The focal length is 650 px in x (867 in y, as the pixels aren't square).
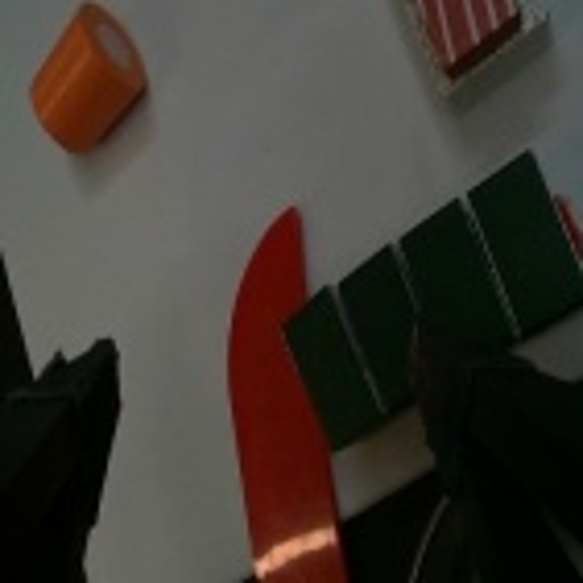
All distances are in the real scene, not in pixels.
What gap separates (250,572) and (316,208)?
11.0 centimetres

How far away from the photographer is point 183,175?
0.274m

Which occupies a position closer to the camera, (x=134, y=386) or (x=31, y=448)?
(x=31, y=448)

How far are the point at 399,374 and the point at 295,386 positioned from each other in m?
0.057

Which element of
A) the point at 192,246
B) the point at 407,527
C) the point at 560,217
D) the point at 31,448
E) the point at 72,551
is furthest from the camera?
the point at 192,246

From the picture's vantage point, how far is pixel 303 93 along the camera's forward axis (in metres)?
0.253

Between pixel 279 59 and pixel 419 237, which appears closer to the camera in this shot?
pixel 419 237

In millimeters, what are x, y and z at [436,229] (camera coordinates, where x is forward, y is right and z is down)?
(195, 42, -14)

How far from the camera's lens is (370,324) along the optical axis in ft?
0.665

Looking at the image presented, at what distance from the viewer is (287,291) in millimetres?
249

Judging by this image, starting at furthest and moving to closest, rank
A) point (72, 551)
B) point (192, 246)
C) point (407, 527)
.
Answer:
point (192, 246) > point (407, 527) > point (72, 551)

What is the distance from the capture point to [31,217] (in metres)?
0.314

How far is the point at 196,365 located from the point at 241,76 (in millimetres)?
91

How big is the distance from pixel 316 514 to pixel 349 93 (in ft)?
0.387

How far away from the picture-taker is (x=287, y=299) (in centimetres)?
24.9

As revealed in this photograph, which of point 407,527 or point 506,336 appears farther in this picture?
point 407,527

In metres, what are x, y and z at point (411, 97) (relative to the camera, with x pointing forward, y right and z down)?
(0.235, 0.042, -0.052)

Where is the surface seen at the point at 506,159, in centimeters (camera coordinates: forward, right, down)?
(22.2, 7.1, -3.3)

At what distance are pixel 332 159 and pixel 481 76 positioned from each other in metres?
0.058

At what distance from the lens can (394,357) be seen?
199 millimetres

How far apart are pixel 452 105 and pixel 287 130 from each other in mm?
64

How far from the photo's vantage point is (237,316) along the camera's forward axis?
25.8 cm

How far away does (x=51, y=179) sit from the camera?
0.308 metres
